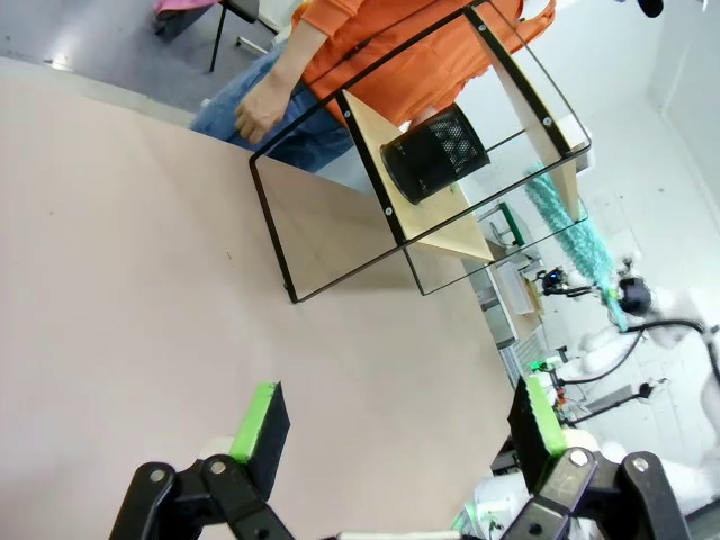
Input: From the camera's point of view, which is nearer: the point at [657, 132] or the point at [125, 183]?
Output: The point at [125, 183] is in front.
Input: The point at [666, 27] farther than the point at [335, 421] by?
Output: Something like 188.2 cm.
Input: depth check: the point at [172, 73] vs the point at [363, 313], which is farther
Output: The more distant is the point at [172, 73].
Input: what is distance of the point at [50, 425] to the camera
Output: Estimated at 20.1 cm.
